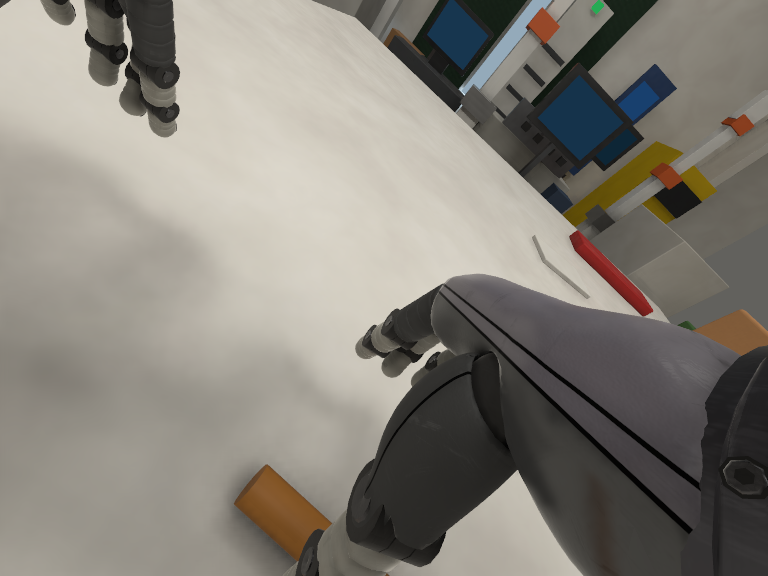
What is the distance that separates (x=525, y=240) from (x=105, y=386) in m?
1.247

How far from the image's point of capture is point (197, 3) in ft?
2.304

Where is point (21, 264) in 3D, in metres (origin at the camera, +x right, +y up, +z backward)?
(-0.263, 0.017, -0.237)

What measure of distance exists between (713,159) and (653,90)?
1189 millimetres

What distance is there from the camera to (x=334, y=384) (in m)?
0.336

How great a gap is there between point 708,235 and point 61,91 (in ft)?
20.074

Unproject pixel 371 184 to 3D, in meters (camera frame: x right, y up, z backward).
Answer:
(-0.026, 0.218, -0.686)

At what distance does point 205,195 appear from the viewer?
385mm

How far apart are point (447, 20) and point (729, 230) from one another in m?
4.450

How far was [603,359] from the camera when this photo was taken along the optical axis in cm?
5.3

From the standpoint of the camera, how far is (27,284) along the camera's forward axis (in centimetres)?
23.2

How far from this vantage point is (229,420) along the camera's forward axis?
258 millimetres

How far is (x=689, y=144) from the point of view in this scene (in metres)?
3.847

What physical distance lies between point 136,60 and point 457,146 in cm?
152.0

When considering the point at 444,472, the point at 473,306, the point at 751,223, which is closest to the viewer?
the point at 444,472

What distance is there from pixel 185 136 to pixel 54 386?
13.48 inches

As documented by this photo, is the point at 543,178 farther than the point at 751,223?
No

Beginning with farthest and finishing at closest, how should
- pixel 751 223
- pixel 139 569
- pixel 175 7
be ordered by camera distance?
pixel 751 223 → pixel 175 7 → pixel 139 569

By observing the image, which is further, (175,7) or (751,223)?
(751,223)

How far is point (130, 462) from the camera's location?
0.686ft

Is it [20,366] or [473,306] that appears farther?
[20,366]

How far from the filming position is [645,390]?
46mm

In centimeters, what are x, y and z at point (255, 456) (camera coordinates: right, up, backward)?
(-10.0, -13.1, -25.4)
